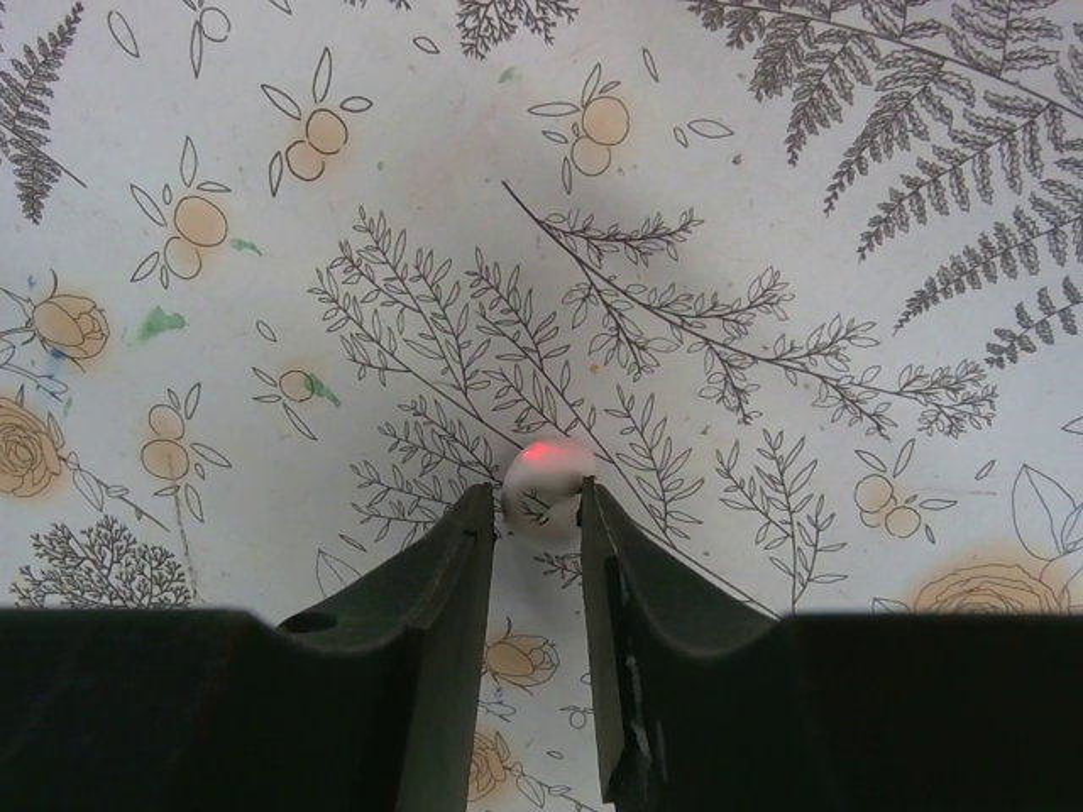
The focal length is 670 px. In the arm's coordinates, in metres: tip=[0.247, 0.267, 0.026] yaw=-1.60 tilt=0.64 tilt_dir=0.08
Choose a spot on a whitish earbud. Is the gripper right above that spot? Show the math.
Whitish earbud: pixel (544, 482)
Where the gripper would land: (540, 481)
Gap right in the image ≈ 0.001 m
Gap up in the image ≈ -0.001 m
Image right, in the arm's axes = (cos(yaw), sin(yaw)) = (cos(-1.60), sin(-1.60)) = (-0.029, -1.000)
Image up, in the arm's axes = (-sin(yaw), cos(yaw)) = (1.000, -0.029)
Move = gap right × image right + gap up × image up = 0.001 × (-0.029, -1.000) + (-0.001) × (1.000, -0.029) = (-0.001, -0.001) m
Goal = tip + move = (0.247, 0.267) + (-0.001, -0.001) = (0.246, 0.266) m
Distance to move = √((-0.001)² + (-0.001)²) = 0.001 m
Lined up (within 0.02 m)? 0.001 < 0.02, so yes
